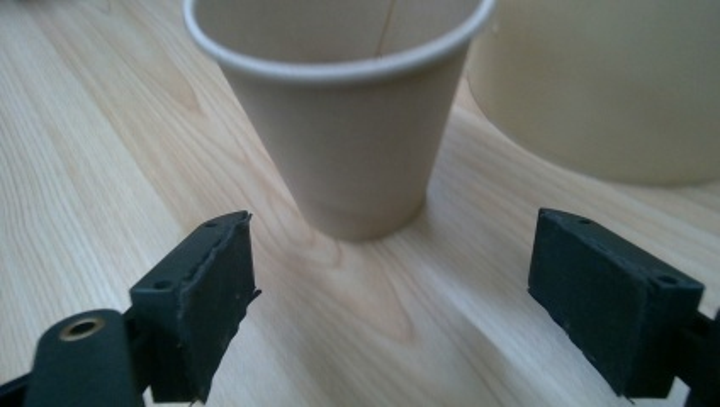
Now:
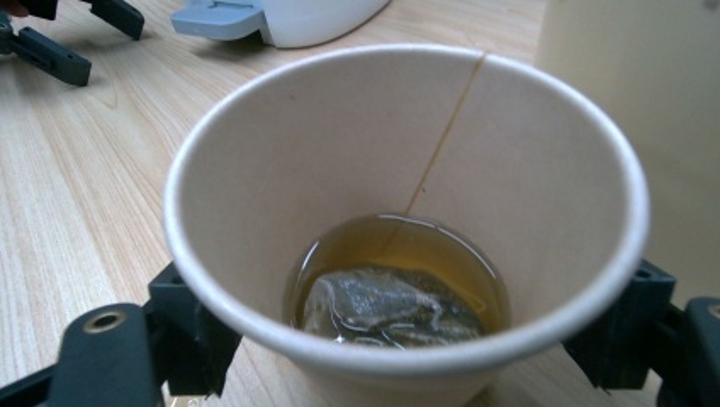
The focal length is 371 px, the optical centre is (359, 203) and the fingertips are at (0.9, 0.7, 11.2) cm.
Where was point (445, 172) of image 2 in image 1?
[396, 35]
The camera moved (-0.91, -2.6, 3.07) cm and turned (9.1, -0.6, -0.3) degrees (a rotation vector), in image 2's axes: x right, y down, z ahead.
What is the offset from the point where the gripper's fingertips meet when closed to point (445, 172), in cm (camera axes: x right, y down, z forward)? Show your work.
In image 1: (396, 35)
Lens distortion: small
With the camera's turn undone = (396, 35) rotated by (-9.1, 0.6, 0.3) degrees = (398, 102)
Parallax in y = 102 - 172 = -70 px
Pixels from centre = 102 - 203 = -101 px
Depth = (focal length × move down - pixels from centre × move ahead) / parallax = (371 × (-2.6) - (-101) × 3.07) / (-70) = (-964.6 - (-310.07)) / (-70) = -654.53 / (-70) = 9.4 cm
Right of the camera = (x - centre x) × depth / focal length = (445 - 359) × 9.4 / 371 = 2.2 cm
Down from the camera = (y - centre y) × depth / focal length = (172 - 203) × 9.4 / 371 = -0.8 cm
From the fingertips = (right, down, depth) - fingertips = (2.2, -0.8, 9.4) - (0.9, 0.7, 11.2) = (1.3, -1.5, -1.8) cm
If I closed now, would that point be between the fingertips? no
